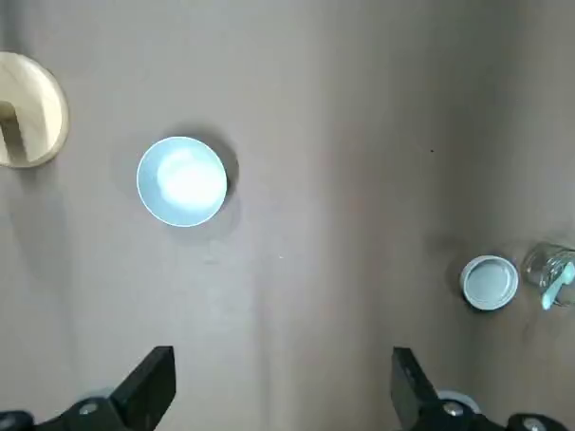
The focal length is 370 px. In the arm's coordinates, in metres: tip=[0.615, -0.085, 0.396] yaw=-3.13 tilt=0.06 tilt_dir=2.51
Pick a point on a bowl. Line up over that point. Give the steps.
Bowl: pixel (182, 180)
Spot straight below the gripper: (290, 223)
Error right in the picture ≈ -0.153 m
Error up in the picture ≈ 0.065 m
Picture right, in the arm's axes = (cos(yaw), sin(yaw)) = (cos(-3.13), sin(-3.13)) = (-1.000, -0.012)
Picture up, in the arm's axes = (-sin(yaw), cos(yaw)) = (0.012, -1.000)
Move = error right × picture right + error up × picture up = -0.153 × (-1.000, -0.012) + 0.065 × (0.012, -1.000) = (0.154, -0.063) m
Target = tip + move = (0.615, -0.085) + (0.154, -0.063) = (0.769, -0.148) m
Length of the move = √(0.154² + (-0.063)²) = 0.166 m
Lined up before the move (within 0.02 m)? 0.166 ≥ 0.02, so no
